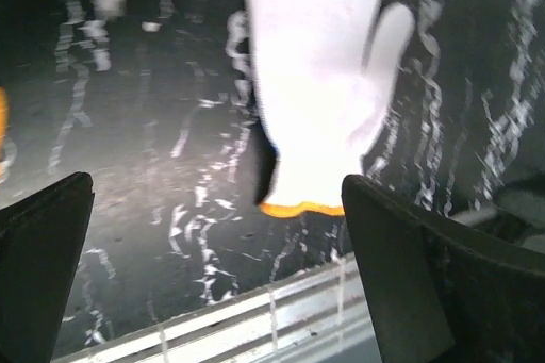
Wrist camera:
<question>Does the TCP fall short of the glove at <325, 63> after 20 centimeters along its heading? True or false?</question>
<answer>False</answer>
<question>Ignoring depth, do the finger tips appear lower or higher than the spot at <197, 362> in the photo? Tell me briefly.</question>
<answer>In the photo, the finger tips appear higher than the spot at <197, 362>.</answer>
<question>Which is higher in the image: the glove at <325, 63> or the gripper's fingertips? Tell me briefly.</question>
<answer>The glove at <325, 63> is higher in the image.</answer>
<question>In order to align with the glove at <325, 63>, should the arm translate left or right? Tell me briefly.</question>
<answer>With respect to the fingers, the glove at <325, 63> is located on the right.</answer>
